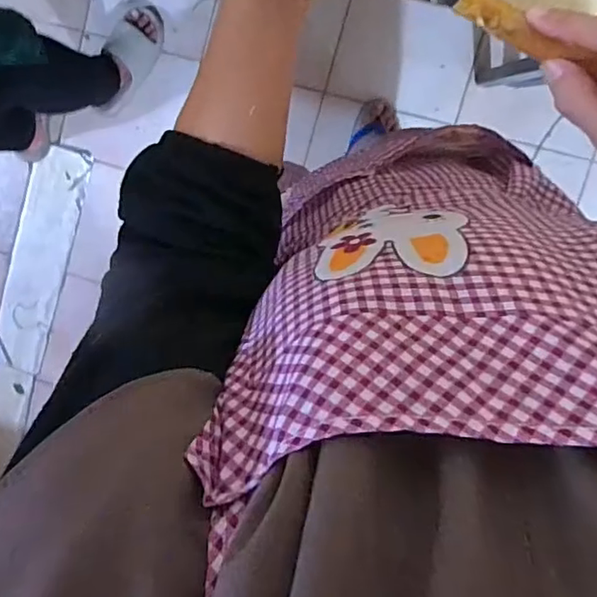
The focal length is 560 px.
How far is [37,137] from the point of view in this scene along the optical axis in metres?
1.25

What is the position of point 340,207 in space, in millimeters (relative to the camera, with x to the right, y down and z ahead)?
(29, -76, 426)

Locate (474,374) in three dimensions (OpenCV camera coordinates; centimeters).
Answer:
(5.2, 1.9, 19.3)

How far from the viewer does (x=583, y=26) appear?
27.2 centimetres

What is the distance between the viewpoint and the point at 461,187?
1.302 ft

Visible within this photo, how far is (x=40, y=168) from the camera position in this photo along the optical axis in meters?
1.31

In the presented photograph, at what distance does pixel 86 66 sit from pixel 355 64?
600 mm

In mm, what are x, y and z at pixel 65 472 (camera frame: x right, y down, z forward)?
(-72, 48, 177)

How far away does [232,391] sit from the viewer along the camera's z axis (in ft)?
0.73

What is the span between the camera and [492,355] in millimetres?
199

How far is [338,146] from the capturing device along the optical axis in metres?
1.28

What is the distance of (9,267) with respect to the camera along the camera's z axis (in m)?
1.45

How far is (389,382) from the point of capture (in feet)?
0.61

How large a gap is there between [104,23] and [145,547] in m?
1.33

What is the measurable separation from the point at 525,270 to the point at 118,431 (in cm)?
15.7
